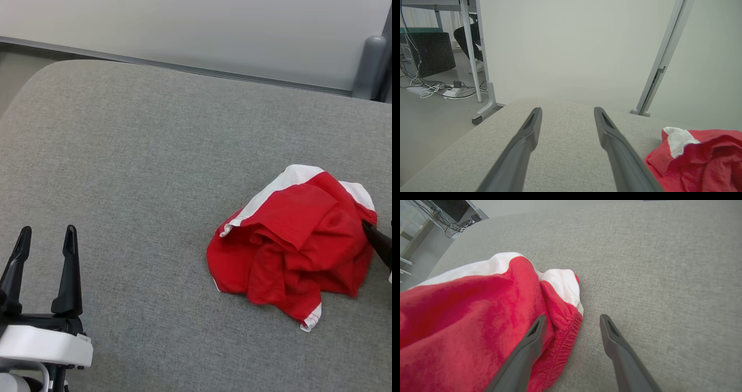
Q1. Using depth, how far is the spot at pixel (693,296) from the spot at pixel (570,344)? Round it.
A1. Around 11 cm

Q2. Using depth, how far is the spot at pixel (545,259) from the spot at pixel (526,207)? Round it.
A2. Around 66 cm

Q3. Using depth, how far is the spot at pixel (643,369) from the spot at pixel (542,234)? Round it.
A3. Around 23 cm

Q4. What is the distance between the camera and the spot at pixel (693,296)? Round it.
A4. Around 11 cm

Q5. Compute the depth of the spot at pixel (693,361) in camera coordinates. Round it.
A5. Around 9 cm

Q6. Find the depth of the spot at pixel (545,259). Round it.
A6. Around 19 cm

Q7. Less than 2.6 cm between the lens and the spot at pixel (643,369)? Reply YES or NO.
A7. NO

